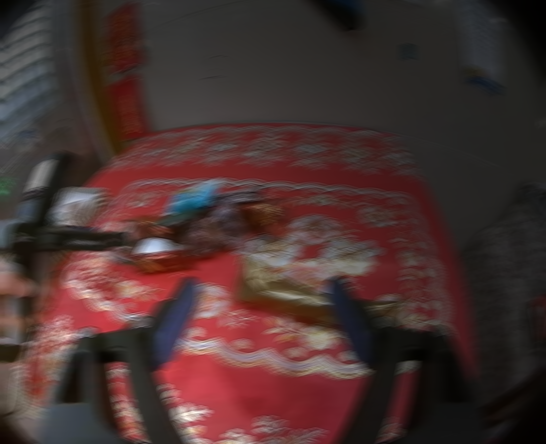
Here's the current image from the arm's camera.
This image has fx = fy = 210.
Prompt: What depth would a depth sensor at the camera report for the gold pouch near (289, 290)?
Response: 18.3 centimetres

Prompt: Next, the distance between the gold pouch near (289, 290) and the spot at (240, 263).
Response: 8.0 centimetres

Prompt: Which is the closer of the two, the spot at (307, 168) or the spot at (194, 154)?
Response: the spot at (307, 168)

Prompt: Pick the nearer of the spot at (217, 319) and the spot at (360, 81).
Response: the spot at (217, 319)

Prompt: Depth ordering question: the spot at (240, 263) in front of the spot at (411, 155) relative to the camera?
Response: yes

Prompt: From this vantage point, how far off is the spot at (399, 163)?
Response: 37.6 centimetres

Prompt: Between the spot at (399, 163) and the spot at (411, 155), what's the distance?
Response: 23.2 centimetres

